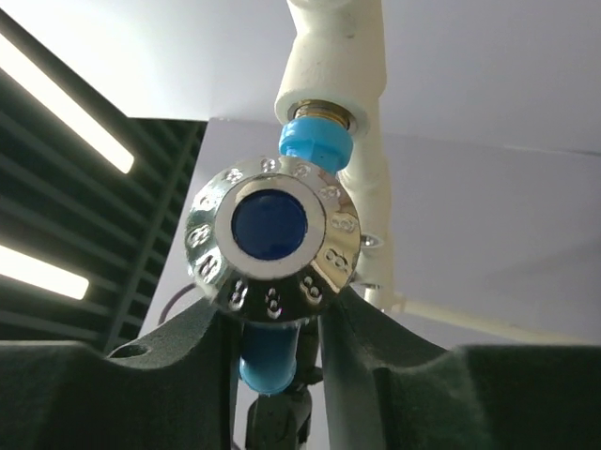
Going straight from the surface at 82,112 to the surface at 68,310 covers 1.355 meters.
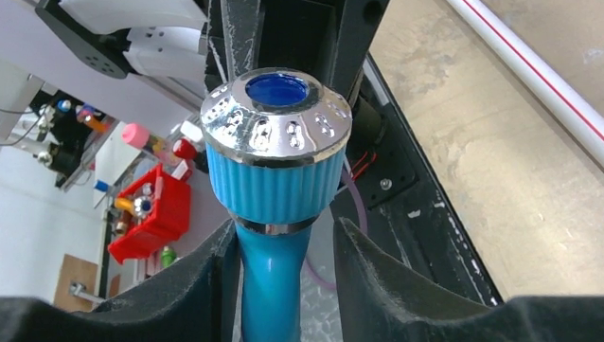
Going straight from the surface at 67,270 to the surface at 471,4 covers 2.731 meters.
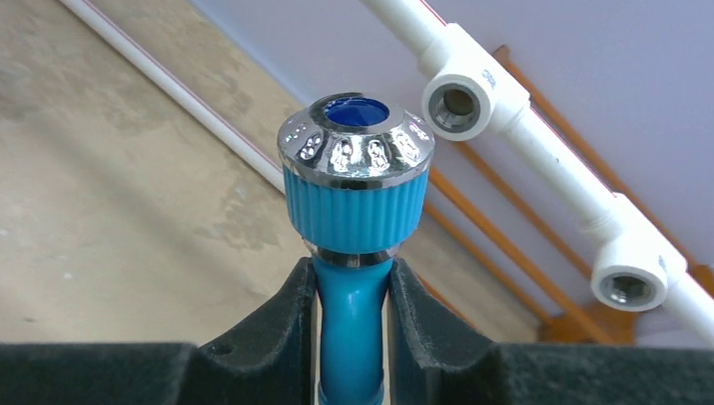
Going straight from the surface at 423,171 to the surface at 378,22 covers 0.622 meters.
